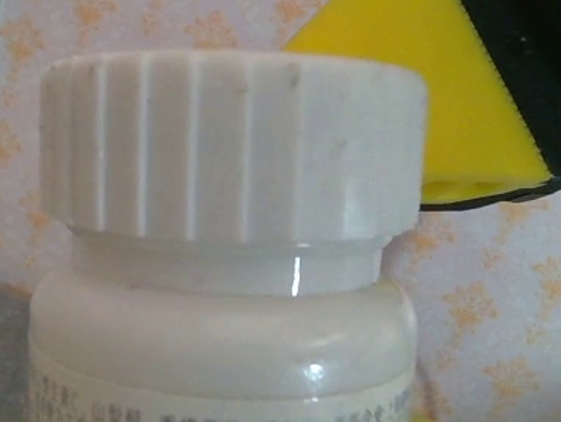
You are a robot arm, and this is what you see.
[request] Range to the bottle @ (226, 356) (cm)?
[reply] 4.7cm.
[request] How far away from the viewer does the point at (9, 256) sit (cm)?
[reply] 68.0cm.
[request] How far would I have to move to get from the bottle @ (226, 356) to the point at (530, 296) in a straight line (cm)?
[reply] 65.0cm.
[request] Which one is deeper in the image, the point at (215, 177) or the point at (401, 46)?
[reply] The point at (401, 46).
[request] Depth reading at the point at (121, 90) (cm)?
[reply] 4.8cm.
